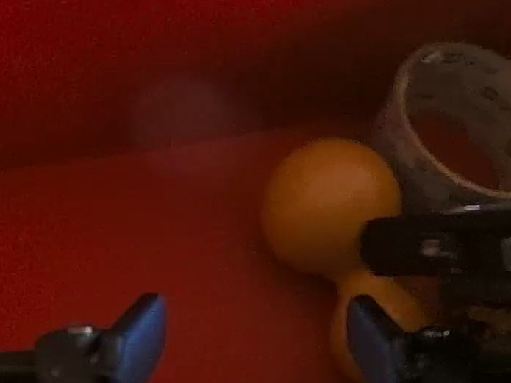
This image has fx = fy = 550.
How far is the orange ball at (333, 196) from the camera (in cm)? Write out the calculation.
Physical size ≈ 5.6 cm
Opposite edges: (284, 263), (369, 148)
Size in pixels = √((369 − 284)² + (263 − 148)²) = 143 px
Depth = focal length × physical size / size in pixels = 550 × 5.6 / 143 = 21.5 cm
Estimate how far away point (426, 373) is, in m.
0.09
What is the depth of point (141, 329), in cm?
11.7
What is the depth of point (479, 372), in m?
0.09
